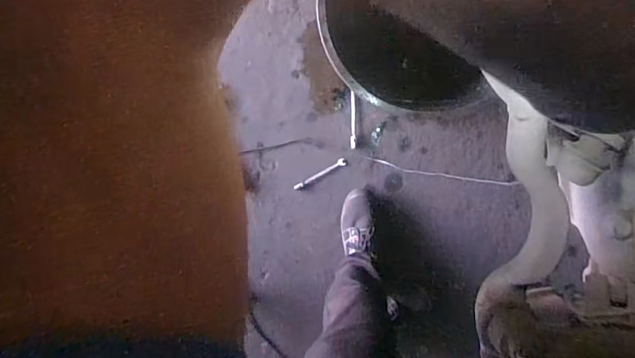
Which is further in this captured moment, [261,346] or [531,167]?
[261,346]

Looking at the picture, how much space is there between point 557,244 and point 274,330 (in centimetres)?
120.3

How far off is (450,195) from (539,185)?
1065mm

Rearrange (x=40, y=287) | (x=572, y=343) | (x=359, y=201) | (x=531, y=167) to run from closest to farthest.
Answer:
1. (x=40, y=287)
2. (x=531, y=167)
3. (x=572, y=343)
4. (x=359, y=201)

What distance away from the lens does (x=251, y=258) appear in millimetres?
1452

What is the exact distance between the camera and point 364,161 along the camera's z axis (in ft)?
4.578

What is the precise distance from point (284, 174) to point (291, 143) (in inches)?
3.69

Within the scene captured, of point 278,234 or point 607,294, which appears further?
point 278,234

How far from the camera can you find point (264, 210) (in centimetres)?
142.6

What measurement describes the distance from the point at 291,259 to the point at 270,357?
0.963ft

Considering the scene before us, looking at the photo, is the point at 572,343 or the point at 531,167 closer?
the point at 531,167

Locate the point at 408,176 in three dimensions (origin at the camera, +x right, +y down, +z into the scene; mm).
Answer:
(266, -9, 1378)

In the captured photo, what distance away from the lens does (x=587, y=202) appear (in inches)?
18.45

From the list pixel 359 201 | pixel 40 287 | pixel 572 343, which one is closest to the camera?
pixel 40 287

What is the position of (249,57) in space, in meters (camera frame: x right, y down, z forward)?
(-0.200, -0.358, 1.383)

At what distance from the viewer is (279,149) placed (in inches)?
55.73

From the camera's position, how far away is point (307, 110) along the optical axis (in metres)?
1.398

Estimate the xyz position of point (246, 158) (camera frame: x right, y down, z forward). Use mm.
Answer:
(-210, -64, 1412)

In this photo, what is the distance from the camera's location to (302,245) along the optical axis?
1.417 m

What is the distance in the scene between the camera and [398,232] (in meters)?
1.403

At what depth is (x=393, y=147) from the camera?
1.387 m

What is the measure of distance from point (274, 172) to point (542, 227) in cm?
111.2

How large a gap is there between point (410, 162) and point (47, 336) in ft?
4.193
